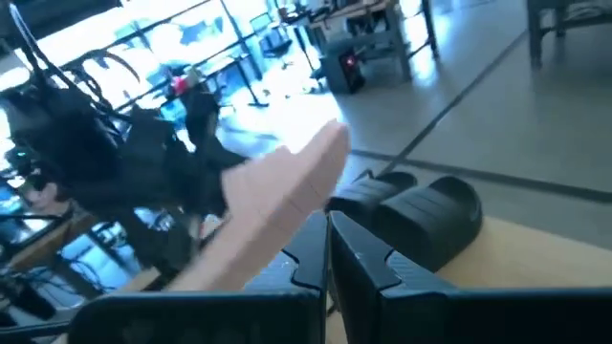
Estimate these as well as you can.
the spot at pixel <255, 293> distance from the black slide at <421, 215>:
0.35 meters
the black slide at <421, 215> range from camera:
0.36 meters
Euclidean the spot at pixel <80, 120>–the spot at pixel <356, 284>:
0.28 meters
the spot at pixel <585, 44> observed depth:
2.61 meters
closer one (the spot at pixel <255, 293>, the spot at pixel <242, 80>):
the spot at pixel <255, 293>
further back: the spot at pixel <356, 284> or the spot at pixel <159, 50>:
the spot at pixel <159, 50>
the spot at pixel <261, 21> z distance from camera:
5.31 meters
